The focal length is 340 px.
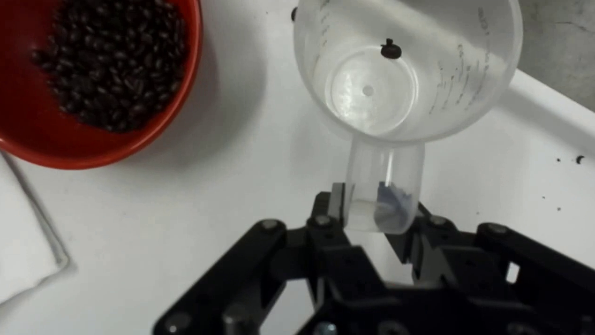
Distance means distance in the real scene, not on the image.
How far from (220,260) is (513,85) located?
0.20 m

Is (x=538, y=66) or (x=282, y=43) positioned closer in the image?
(x=282, y=43)

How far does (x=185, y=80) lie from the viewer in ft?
0.65

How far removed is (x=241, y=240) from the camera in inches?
4.49

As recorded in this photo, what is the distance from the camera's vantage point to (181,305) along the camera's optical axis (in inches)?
3.43

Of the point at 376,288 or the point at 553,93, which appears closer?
the point at 376,288

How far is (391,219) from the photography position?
13.9 cm

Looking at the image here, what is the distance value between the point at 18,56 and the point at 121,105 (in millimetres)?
82

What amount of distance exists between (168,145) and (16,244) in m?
0.14

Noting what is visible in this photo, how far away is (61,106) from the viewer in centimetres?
24.4

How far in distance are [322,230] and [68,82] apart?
0.22 metres

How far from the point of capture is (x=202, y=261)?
0.26 meters

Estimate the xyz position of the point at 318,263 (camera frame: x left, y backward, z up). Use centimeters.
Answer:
(-0.7, -10.9, -3.0)

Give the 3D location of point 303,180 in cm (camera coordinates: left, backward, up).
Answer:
(-0.4, -24.9, -1.0)

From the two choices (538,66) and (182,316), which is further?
(538,66)

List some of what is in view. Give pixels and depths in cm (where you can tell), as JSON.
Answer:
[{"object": "red bowl", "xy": [39, 128], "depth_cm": 23.2}, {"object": "beans", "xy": [120, 64], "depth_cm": 23.8}, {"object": "towel", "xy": [21, 247], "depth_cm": 25.7}, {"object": "tray", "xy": [185, 233], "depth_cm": 25.8}, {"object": "clear jar", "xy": [419, 83]}]

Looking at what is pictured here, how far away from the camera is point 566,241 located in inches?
9.36

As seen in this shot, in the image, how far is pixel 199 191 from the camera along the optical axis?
0.836 ft
